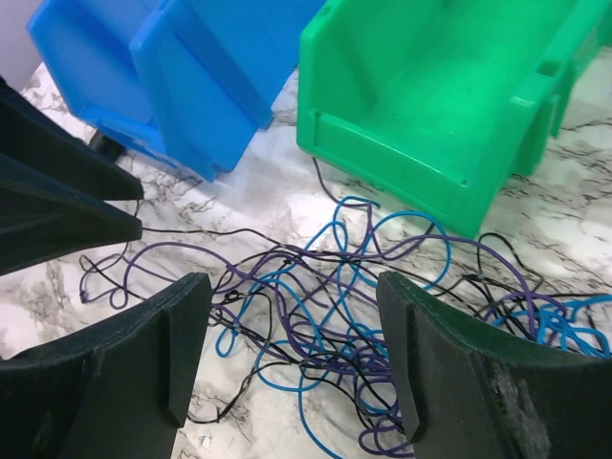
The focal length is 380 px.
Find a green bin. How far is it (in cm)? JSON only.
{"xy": [434, 99], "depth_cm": 23.8}
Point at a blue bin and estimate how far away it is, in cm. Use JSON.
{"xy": [179, 78], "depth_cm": 21.8}
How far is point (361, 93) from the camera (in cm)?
23.8
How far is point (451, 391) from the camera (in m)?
0.078
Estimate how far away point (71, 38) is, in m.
0.282
